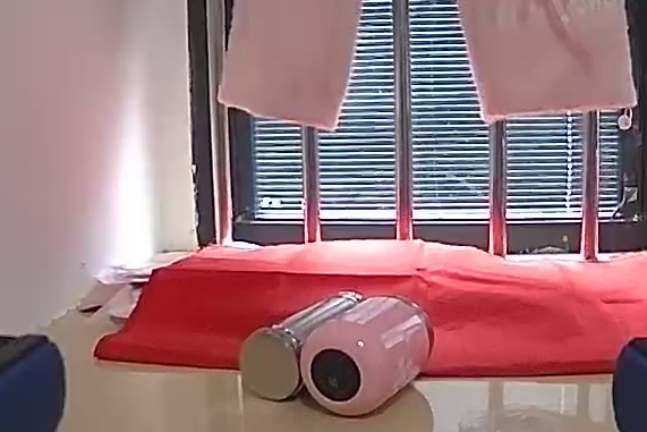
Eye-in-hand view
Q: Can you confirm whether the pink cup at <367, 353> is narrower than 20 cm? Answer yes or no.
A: yes
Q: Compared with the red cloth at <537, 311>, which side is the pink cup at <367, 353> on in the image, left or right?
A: left
